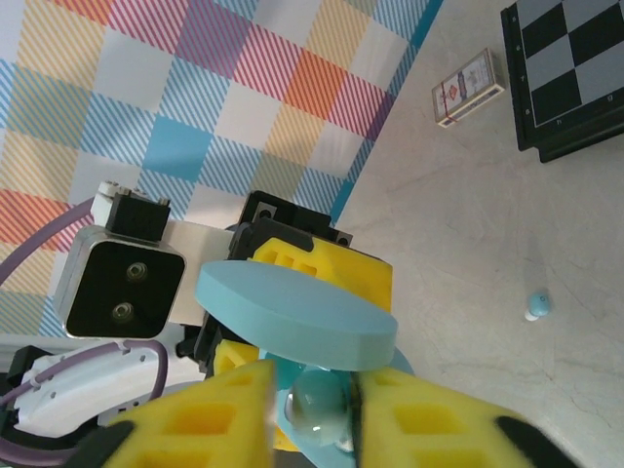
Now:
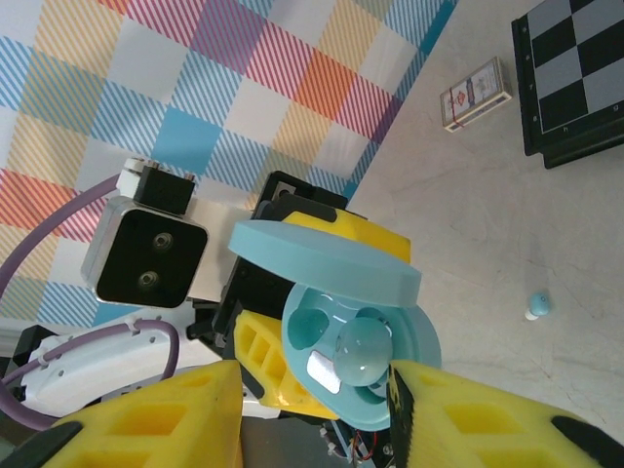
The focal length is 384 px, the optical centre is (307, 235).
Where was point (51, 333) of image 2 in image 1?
[44, 353]
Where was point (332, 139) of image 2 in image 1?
[326, 139]
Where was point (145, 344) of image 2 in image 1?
[136, 363]
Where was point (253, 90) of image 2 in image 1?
[242, 94]
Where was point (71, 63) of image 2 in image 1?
[56, 78]
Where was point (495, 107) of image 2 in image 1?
[488, 100]
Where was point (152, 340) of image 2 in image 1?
[142, 359]
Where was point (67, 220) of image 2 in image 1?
[61, 234]
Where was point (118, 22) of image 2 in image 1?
[100, 34]
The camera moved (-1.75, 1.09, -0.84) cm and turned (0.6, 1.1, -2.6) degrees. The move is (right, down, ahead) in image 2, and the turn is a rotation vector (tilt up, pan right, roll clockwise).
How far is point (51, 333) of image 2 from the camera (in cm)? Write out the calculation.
Same point in image 1: (44, 353)
Lens distortion: small
With the camera's turn undone = (44, 353) rotated by (-0.6, -1.1, 2.6) degrees = (27, 347)
Parallax in x = 27 − 51 = -24 px
Pixels from centre = 27 − 307 = -280 px
Depth = (focal length × move right − pixels from centre × move ahead) ÷ parallax = (384 × (-1.75) − (-280) × (-0.84)) ÷ (-24) = (-672 − 235.2) ÷ (-24) = -907.2 ÷ (-24) = 37.8 cm
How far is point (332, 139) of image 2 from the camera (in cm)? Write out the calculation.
Same point in image 1: (326, 139)
Lens distortion: small
With the camera's turn undone = (326, 139) rotated by (-0.6, -1.1, 2.6) degrees = (323, 144)
Parallax in x = 323 − 332 = -9 px, too small to triangulate
Depth ≈ 69.6 cm
